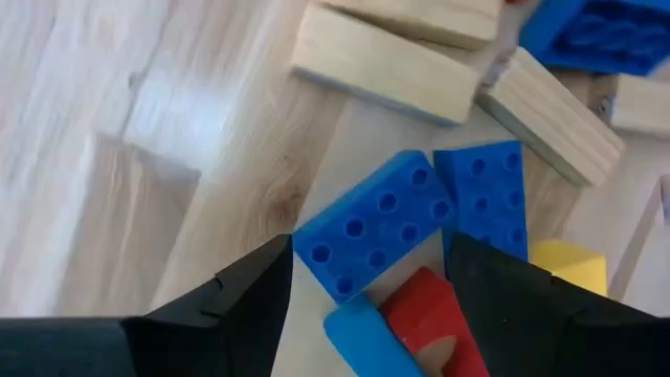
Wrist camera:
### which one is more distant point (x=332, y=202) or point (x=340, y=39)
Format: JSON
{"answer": "point (x=332, y=202)"}

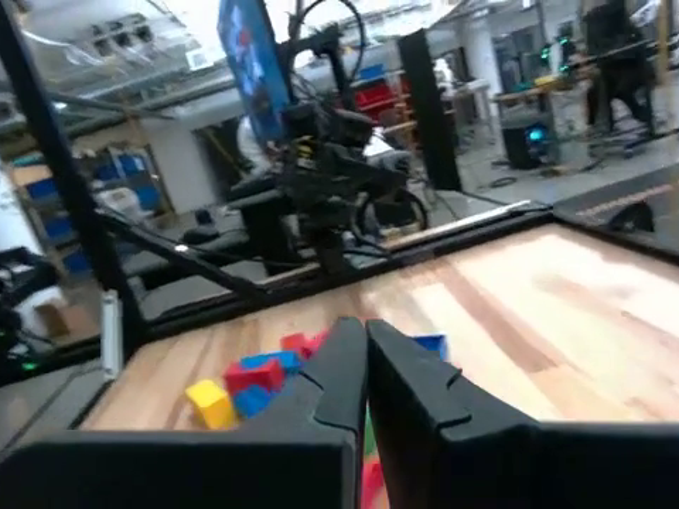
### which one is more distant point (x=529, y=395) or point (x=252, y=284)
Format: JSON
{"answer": "point (x=252, y=284)"}

